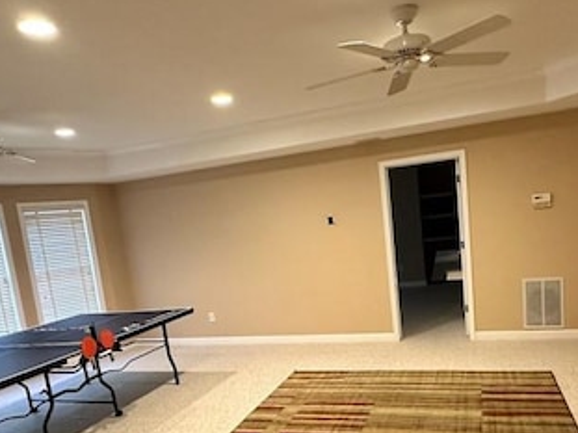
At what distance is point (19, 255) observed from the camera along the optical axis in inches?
241

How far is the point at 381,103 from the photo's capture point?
5.03 m

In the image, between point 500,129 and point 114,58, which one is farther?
point 500,129

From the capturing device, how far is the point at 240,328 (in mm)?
6431

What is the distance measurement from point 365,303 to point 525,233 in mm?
1951

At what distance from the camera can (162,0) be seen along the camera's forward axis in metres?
2.62

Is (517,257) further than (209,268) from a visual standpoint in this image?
No

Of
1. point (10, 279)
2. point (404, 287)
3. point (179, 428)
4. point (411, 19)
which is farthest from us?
point (404, 287)

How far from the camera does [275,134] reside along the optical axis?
555 centimetres

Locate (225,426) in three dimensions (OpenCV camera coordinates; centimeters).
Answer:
(-50, 168, 365)

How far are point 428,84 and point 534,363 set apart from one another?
2.76m

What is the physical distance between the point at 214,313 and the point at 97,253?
72.4 inches

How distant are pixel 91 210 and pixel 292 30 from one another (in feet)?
15.6

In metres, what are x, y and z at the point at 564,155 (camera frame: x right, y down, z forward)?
(2.79, -0.59, 4.87)

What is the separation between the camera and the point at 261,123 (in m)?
5.56

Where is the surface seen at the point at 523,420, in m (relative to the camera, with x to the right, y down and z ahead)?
(1.63, 1.43, 3.09)

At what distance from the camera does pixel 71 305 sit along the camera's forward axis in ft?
21.5

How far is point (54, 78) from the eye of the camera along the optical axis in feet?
11.8

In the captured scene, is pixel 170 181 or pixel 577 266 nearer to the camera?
pixel 577 266

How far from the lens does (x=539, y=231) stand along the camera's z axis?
4961mm

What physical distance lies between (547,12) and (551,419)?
8.64 feet

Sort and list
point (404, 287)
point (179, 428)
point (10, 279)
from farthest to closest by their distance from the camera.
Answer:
point (404, 287)
point (10, 279)
point (179, 428)

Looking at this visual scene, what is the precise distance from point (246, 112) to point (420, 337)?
321 cm
